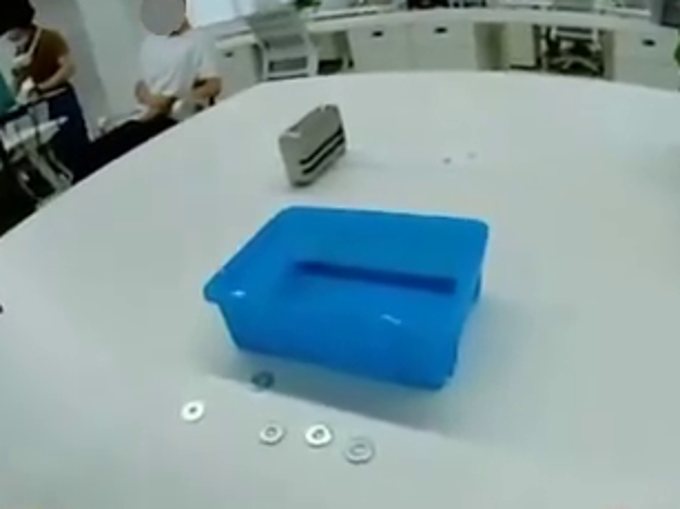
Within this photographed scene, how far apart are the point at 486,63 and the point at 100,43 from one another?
3254mm

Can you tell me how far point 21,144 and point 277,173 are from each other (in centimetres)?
187.2

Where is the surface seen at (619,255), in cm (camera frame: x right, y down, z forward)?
(23.3, -0.3, 34.2)

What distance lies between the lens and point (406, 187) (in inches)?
19.80

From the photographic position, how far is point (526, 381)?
257mm

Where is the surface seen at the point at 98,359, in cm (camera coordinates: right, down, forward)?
(-19.7, 8.3, 33.8)

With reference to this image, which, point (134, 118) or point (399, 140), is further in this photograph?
point (134, 118)

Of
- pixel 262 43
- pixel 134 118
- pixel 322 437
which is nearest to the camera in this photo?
pixel 322 437

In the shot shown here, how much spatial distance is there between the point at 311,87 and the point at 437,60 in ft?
5.597

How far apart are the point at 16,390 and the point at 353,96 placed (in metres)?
0.783

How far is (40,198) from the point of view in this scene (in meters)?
2.046

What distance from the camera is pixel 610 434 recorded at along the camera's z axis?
0.696ft

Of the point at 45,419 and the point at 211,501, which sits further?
the point at 45,419

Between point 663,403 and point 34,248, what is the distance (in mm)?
729

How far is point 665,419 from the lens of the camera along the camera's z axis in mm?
209

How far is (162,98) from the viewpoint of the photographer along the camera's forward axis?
199.7cm

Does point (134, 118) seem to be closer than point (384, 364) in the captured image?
No

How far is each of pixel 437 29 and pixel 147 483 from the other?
2631 mm

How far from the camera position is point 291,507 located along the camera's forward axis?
213 mm

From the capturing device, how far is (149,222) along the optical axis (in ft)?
1.804

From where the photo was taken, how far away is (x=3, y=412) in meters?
0.298

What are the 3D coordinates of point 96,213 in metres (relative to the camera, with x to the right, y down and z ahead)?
(-0.360, -0.067, 0.627)

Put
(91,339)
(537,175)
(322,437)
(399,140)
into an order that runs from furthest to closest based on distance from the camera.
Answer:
1. (399,140)
2. (537,175)
3. (91,339)
4. (322,437)
